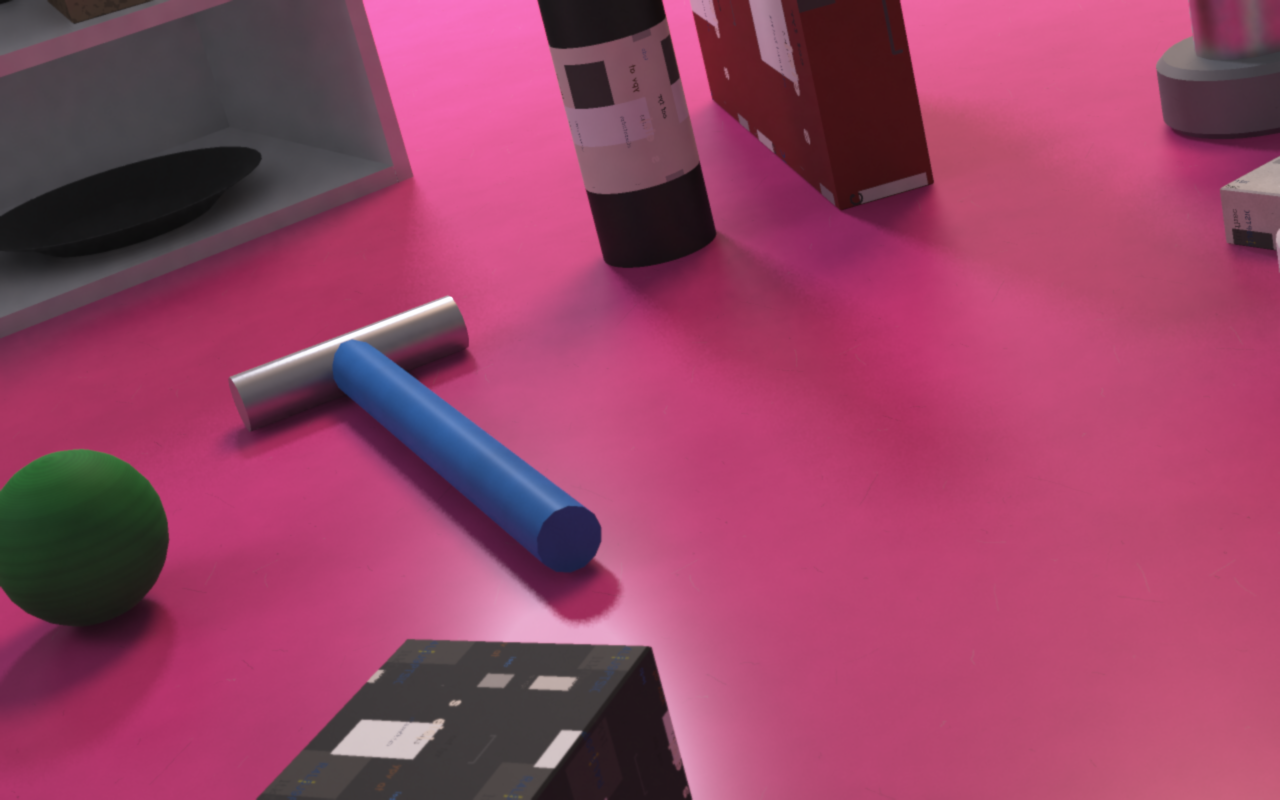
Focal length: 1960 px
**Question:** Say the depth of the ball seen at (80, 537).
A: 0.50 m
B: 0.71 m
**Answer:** B

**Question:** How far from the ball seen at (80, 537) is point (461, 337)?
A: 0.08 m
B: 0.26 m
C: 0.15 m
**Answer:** B

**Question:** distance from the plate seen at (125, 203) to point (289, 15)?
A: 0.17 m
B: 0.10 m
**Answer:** A

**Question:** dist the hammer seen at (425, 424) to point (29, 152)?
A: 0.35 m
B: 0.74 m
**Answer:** B

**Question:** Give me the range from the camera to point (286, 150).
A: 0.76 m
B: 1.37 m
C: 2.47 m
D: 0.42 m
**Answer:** B

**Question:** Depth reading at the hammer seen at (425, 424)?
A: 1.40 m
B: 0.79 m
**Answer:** B

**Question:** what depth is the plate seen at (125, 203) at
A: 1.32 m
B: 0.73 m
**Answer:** A

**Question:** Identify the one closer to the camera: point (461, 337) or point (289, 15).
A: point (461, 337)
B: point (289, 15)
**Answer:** A

